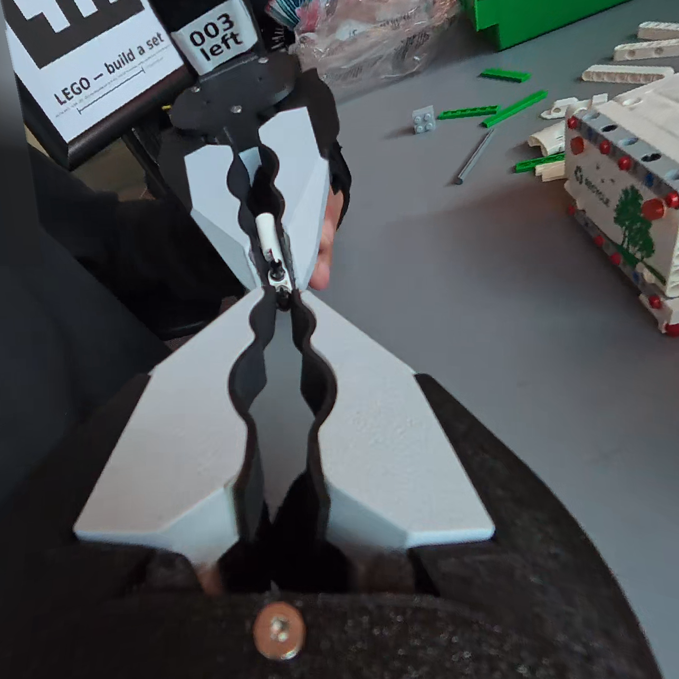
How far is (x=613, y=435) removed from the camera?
0.582 feet

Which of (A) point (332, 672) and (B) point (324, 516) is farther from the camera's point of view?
(B) point (324, 516)

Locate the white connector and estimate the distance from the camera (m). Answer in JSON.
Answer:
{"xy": [266, 236], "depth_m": 0.163}

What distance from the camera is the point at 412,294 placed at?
0.846 feet

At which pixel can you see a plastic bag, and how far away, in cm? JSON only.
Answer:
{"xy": [372, 11], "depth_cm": 47.1}

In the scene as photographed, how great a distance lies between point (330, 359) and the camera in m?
0.101

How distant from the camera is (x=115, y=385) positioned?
12.00 inches

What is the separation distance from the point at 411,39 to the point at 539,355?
1.348 feet

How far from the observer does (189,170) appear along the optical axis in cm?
19.6

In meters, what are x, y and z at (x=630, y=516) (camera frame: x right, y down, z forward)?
(0.097, 0.060, 0.159)

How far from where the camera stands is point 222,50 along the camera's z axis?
0.222 metres

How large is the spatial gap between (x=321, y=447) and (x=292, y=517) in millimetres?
131

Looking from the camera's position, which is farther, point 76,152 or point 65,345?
point 76,152

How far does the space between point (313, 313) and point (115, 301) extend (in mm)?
280

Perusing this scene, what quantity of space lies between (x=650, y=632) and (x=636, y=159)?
16.1 cm

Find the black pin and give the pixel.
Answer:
[282, 296]

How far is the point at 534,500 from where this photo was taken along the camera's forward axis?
73 millimetres

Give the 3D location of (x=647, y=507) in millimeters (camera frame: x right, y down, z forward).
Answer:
(102, 56, 160)

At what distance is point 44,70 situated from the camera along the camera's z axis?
1.315 feet

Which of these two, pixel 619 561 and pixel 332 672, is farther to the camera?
pixel 619 561
